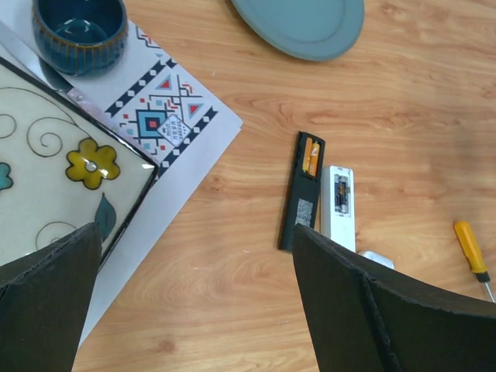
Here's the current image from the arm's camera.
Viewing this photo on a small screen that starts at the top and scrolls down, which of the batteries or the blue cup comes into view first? the blue cup
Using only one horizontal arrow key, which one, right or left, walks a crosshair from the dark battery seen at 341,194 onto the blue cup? left
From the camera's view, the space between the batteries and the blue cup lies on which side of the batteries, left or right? left
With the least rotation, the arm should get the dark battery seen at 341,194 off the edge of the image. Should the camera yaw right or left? left
